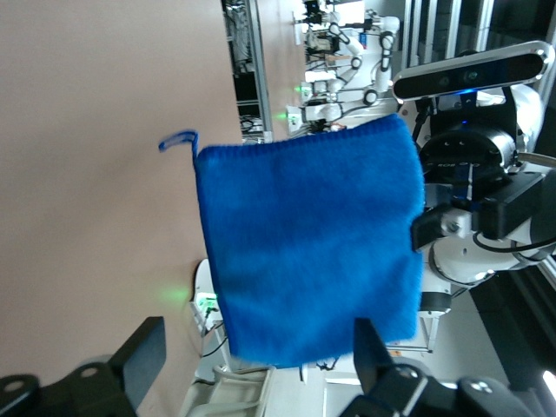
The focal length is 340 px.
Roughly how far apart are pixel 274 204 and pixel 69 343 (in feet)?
1.611

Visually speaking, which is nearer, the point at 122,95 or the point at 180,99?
the point at 122,95

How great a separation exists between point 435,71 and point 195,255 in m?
0.839

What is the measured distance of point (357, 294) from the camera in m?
0.262

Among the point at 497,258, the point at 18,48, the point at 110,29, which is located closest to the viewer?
the point at 497,258

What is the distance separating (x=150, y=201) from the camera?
0.776 metres

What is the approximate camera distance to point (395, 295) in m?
0.260

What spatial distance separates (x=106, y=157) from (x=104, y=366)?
0.610 meters

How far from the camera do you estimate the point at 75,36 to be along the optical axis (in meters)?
0.567

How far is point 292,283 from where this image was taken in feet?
0.850

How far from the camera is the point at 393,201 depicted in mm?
250

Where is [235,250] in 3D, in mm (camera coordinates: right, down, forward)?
(-34, 29, 258)

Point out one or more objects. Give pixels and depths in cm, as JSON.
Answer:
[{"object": "towel", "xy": [307, 247], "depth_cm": 25.6}]

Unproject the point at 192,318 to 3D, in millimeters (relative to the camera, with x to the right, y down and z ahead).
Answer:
(-255, 307, 971)

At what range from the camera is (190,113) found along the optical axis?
994 mm

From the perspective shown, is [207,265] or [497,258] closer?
[497,258]

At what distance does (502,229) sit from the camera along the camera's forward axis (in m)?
0.240

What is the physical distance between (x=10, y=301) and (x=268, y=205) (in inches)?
16.54
